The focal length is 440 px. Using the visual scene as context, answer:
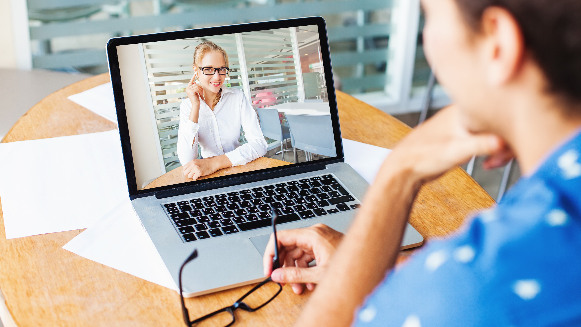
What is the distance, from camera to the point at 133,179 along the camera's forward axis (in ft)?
2.45

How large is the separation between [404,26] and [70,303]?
2384 millimetres

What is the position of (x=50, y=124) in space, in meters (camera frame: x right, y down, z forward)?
(-0.55, -0.09, 1.02)

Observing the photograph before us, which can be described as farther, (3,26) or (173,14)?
(173,14)

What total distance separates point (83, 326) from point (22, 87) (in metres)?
1.34

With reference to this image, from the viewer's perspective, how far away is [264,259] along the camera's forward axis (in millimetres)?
585

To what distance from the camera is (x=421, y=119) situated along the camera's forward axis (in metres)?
2.06

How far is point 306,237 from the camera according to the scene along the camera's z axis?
588 mm

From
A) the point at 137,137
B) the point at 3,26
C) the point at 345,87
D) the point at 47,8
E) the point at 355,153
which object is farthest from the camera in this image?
the point at 345,87

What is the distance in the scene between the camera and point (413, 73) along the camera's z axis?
271cm

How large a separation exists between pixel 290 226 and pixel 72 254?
1.05 ft

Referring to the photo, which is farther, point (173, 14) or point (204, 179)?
point (173, 14)

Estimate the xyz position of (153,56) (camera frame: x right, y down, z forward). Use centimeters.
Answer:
(-24, -19, 76)

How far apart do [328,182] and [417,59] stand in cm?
213

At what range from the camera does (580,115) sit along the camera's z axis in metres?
0.31

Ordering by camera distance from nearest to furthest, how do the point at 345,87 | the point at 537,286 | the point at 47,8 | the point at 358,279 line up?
the point at 537,286
the point at 358,279
the point at 47,8
the point at 345,87

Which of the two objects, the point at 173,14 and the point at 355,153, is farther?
the point at 173,14

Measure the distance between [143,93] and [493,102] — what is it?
589 millimetres

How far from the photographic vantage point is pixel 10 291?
557 millimetres

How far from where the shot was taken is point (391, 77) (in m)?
2.72

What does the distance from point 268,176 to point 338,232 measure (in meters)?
0.25

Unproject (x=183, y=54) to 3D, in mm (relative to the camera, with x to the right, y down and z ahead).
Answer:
(-189, -193, 778)

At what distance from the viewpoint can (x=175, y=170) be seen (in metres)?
0.77
